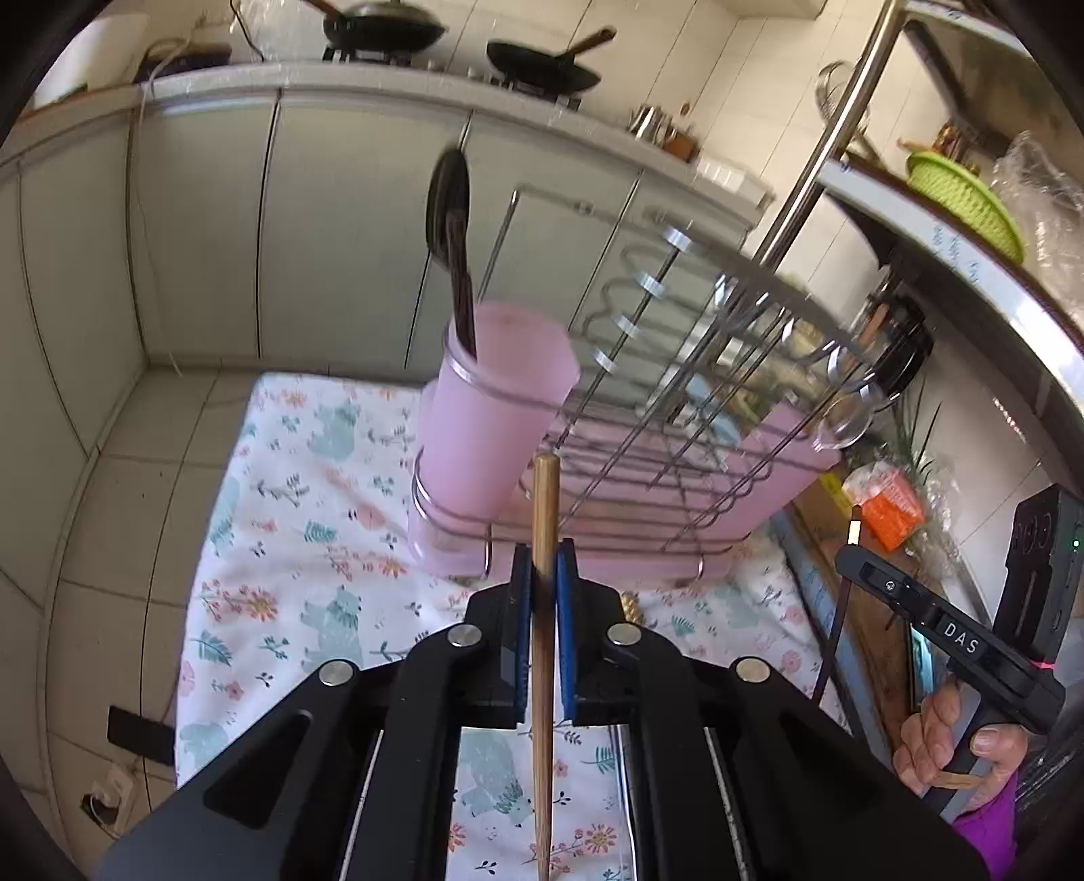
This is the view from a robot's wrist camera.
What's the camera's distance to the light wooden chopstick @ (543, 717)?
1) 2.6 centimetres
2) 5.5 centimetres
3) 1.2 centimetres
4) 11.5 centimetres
4
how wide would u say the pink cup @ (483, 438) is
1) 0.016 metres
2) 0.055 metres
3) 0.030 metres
2
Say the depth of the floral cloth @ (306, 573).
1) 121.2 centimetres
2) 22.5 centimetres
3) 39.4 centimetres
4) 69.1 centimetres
2
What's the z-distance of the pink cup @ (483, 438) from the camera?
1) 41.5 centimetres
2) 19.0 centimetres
2
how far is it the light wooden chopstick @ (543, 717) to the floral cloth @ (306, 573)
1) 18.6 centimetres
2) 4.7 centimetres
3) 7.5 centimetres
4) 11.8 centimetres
1
